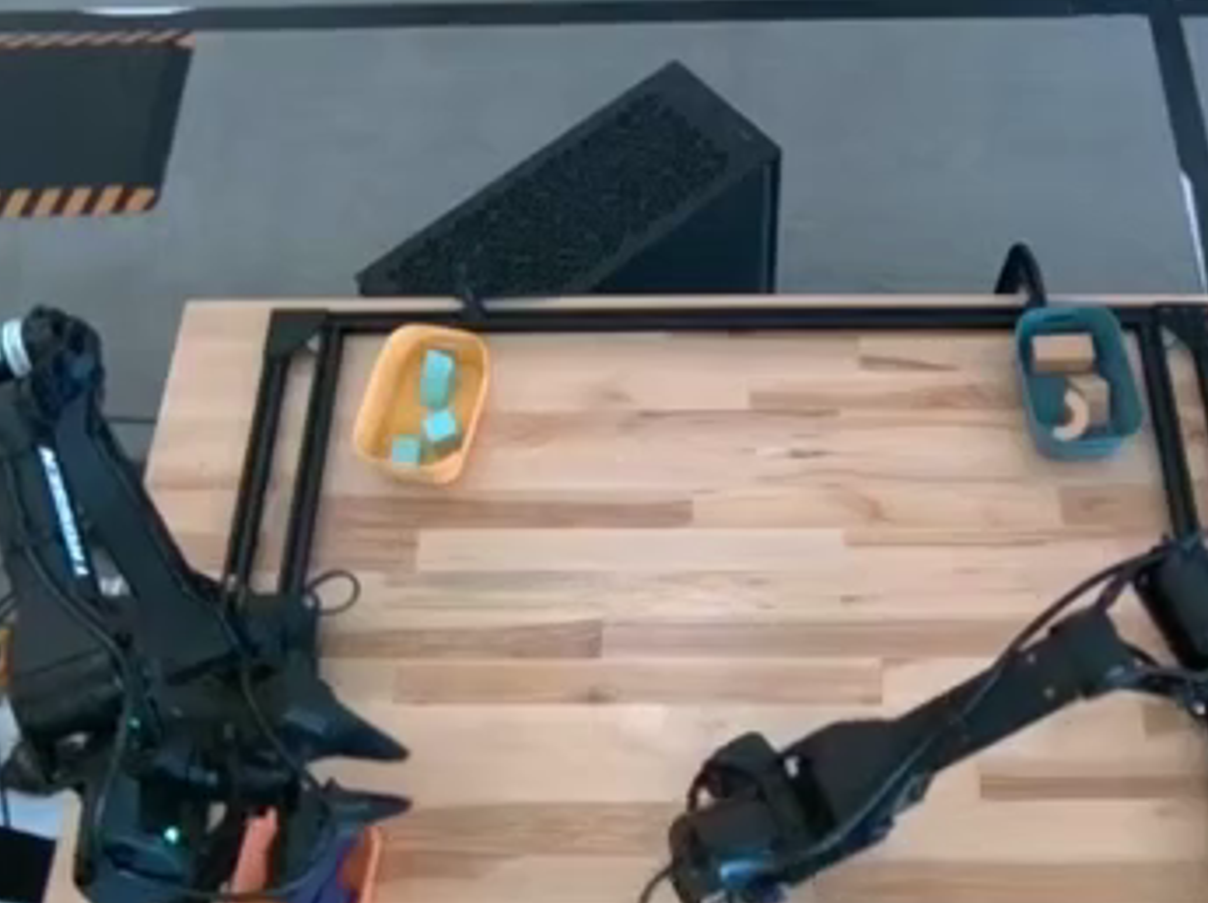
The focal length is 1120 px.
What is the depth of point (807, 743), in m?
0.746
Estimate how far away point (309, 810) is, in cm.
73.5
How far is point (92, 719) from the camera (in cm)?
67.7
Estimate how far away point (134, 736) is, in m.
0.689
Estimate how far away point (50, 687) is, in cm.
66.9
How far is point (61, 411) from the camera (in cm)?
74.7
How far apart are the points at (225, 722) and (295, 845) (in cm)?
10.4
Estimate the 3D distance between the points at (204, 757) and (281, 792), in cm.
5.7
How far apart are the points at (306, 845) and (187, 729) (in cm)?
11.4
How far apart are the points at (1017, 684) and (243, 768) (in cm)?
50.6
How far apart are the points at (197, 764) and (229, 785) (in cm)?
2.6
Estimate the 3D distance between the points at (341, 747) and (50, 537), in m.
0.250
